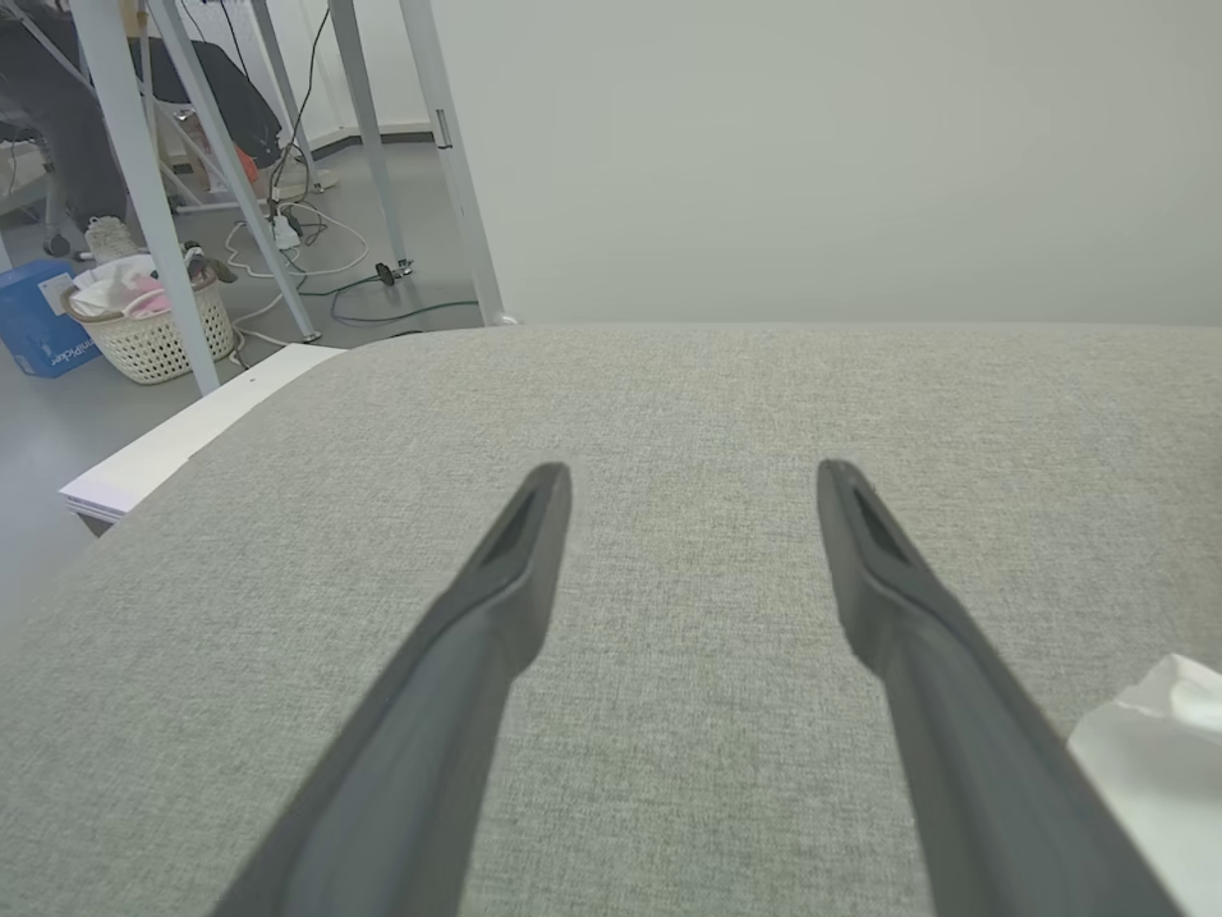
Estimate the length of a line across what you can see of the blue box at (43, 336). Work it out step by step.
Real size ≈ 21.0 cm
Edges: (16, 269), (59, 374)
Size in pixels = √((59 − 16)² + (374 − 269)²) = 113 px
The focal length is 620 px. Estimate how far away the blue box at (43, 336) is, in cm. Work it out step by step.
Depth = focal length × real size / size in pixels = 620 × 21.0 / 113 = 115.2 cm
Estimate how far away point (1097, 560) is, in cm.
21.1
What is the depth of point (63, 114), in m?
1.59
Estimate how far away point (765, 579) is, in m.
0.22
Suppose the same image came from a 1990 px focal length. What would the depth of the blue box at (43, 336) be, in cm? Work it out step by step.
Depth = focal length × real size / size in pixels = 1990 × 21.0 / 113 = 369.8 cm
